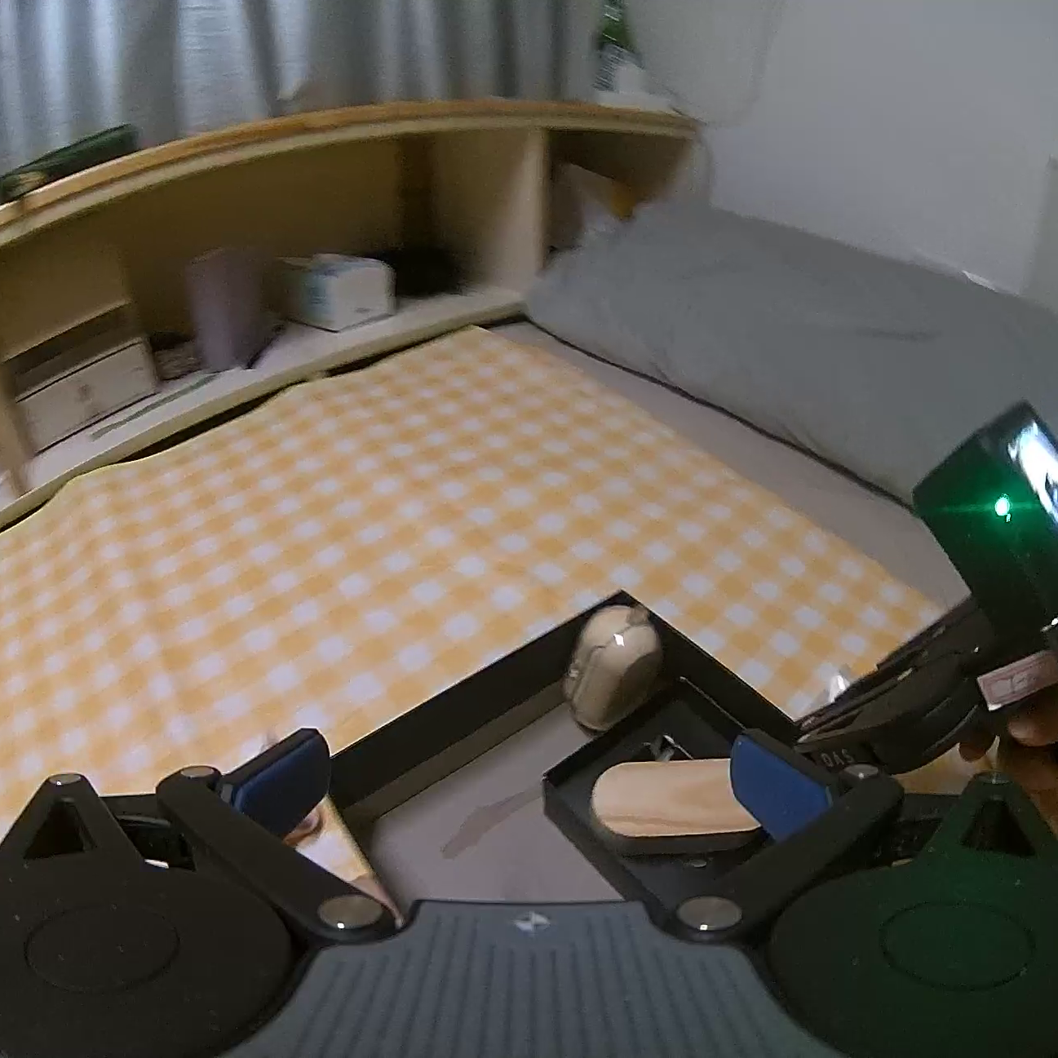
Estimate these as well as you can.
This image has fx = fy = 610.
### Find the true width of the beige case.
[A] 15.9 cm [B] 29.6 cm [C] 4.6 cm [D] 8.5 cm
[C]

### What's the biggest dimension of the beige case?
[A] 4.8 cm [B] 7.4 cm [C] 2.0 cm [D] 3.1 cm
[B]

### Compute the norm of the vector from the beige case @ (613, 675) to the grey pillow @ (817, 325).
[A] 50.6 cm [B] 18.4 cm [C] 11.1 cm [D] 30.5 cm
[A]

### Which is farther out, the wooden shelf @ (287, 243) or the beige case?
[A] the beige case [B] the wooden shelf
[B]

